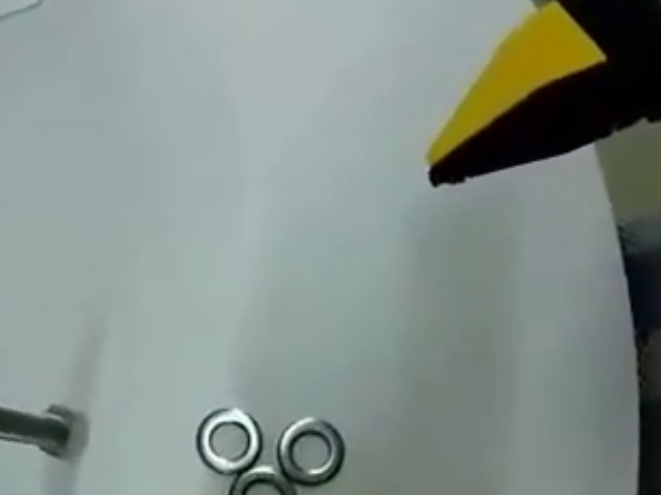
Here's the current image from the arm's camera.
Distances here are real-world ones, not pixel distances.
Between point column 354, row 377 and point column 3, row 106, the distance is 21.5 centimetres.
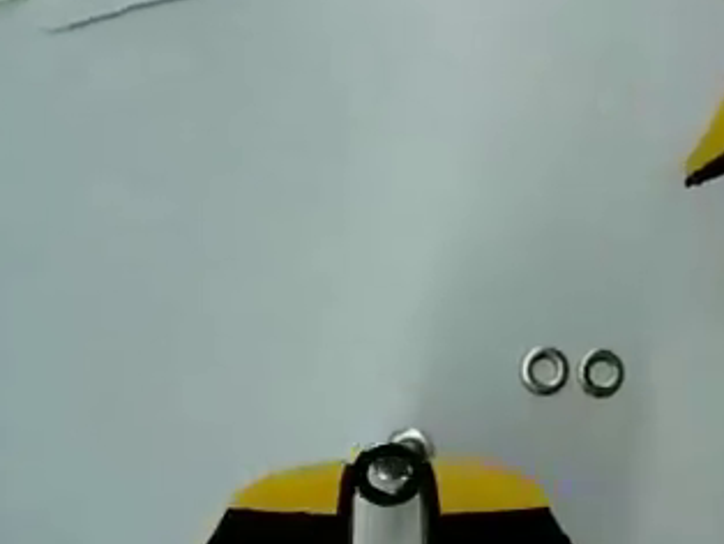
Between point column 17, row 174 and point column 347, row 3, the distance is 26.8 centimetres.
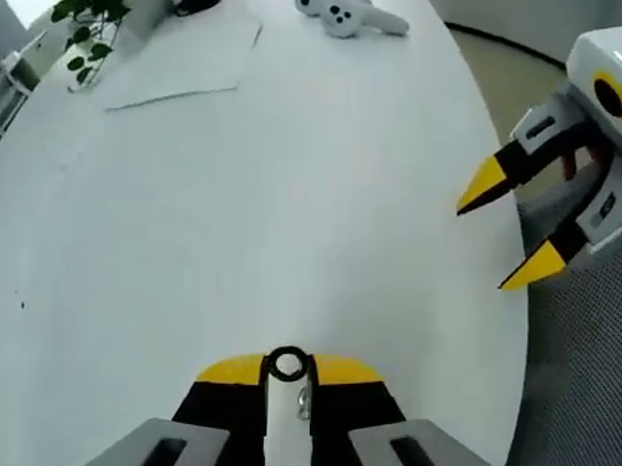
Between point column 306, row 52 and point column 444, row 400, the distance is 44.2 centimetres.
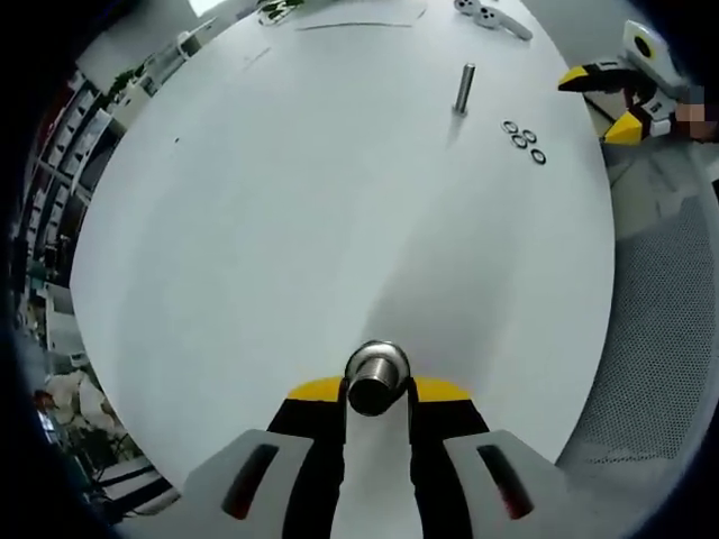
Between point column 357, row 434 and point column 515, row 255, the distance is 18.3 centimetres.
